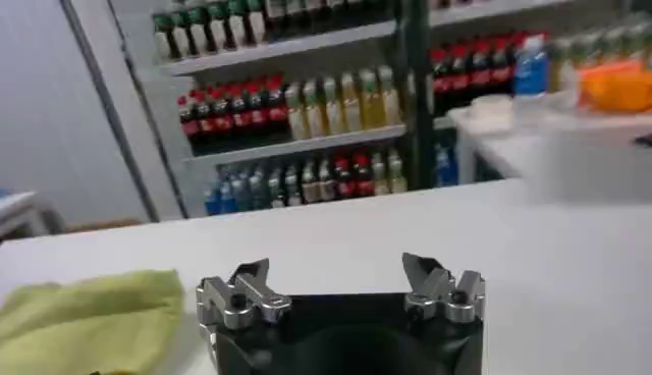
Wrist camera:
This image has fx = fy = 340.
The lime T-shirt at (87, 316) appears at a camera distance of 381 mm.
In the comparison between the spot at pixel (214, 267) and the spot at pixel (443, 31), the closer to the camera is the spot at pixel (214, 267).
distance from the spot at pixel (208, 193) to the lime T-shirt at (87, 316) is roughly 1086 mm
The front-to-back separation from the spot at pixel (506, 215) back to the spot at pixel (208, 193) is 953 mm.
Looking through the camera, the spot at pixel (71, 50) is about 1782 mm away.
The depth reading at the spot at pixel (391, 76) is 1213 mm.
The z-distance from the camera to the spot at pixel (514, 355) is 282 mm.
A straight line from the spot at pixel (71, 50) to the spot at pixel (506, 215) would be 2236 mm long.
